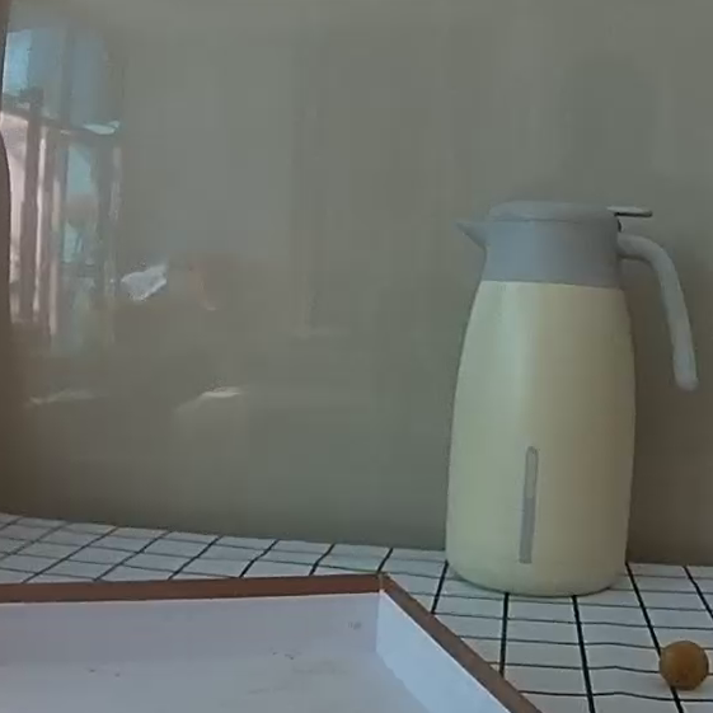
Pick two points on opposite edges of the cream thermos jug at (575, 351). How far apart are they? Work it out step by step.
Physical size ≈ 27.1 cm
Edges: (564, 594), (583, 204)
Apparent size = √((583 − 564)² + (594 − 204)²) = 390 px
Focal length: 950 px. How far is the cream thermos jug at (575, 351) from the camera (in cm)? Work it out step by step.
Distance from the camera = focal length × physical size ÷ apparent size = 950 × 27.1 ÷ 390 = 66.0 cm
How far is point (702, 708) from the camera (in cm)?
48.2
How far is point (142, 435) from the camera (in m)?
0.814
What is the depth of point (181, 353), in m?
0.800
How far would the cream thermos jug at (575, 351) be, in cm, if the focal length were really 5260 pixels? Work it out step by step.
Distance from the camera = focal length × physical size ÷ apparent size = 5260 × 27.1 ÷ 390 = 365.5 cm
